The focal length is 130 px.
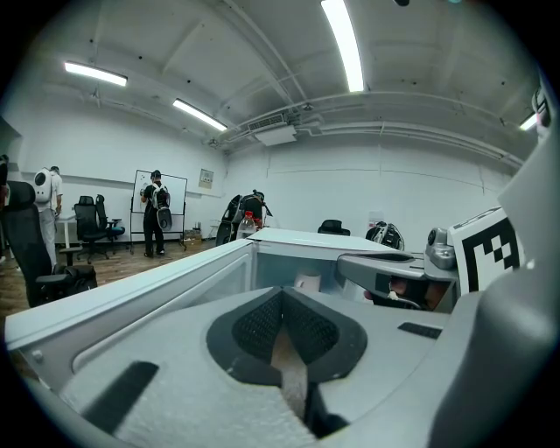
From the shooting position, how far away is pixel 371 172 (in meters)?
2.198

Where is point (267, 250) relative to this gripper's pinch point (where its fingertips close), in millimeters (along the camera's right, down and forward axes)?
(-40, 16, 213)

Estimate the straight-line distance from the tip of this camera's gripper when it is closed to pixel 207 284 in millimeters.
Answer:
113

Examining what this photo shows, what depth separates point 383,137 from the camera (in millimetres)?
2006

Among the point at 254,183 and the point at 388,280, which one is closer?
the point at 388,280

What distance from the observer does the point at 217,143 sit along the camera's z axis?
3406mm

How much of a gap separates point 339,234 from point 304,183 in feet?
5.344

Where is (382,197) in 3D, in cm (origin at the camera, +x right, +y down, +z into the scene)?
(193.8, -48.3, 211.2)

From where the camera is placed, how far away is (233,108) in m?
2.447

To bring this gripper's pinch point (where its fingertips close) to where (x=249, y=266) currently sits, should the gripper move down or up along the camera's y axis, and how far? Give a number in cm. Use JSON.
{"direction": "down", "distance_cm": 5.1}

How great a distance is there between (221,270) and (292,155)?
338.3 centimetres

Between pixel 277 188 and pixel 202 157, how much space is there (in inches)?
100.66

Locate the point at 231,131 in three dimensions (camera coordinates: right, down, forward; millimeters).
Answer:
(-1368, -2554, 3142)

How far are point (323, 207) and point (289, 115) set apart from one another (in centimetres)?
212.7

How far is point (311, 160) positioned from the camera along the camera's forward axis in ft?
9.265

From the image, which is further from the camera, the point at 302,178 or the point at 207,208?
the point at 207,208

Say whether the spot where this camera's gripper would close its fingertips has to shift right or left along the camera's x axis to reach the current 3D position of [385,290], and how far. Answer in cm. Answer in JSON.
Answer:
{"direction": "right", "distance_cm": 11.7}

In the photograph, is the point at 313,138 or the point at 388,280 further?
the point at 313,138

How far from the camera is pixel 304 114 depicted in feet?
7.407

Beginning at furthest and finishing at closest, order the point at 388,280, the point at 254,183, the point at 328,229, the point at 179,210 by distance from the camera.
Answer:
the point at 254,183, the point at 179,210, the point at 328,229, the point at 388,280

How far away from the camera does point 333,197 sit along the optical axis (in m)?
2.594

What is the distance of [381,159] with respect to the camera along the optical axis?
2.082 m

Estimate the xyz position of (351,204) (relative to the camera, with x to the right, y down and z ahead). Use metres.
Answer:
(1.405, -0.367, 2.422)

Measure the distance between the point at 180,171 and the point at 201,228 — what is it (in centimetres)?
181.3

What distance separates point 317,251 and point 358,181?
2647 mm

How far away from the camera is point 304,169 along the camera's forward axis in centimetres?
291.1

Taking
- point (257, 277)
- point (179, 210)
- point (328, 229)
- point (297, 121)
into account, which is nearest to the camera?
point (257, 277)
